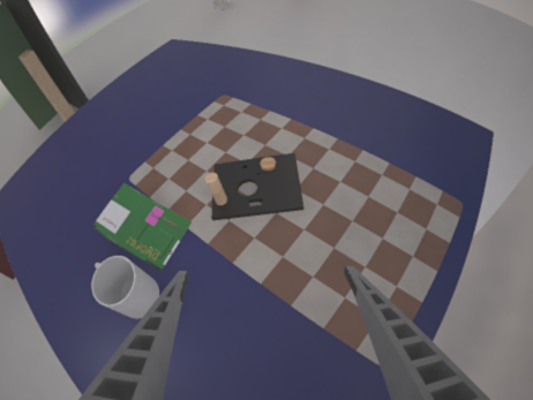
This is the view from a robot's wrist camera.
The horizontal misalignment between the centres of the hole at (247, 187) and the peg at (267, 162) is 60 millimetres.
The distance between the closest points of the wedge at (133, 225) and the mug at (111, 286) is 18 millimetres.
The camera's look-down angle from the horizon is 55 degrees.
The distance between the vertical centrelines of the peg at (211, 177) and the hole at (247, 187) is 50 millimetres.
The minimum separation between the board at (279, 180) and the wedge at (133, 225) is 38 millimetres.
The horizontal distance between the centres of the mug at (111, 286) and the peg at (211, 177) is 217 millimetres.
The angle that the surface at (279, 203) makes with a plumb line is 88 degrees.
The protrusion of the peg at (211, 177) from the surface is 64 millimetres.
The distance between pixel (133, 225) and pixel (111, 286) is 116 millimetres.
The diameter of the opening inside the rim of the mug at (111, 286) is 74 millimetres.
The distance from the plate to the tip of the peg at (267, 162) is 6 millimetres.
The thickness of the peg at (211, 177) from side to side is 20 millimetres.
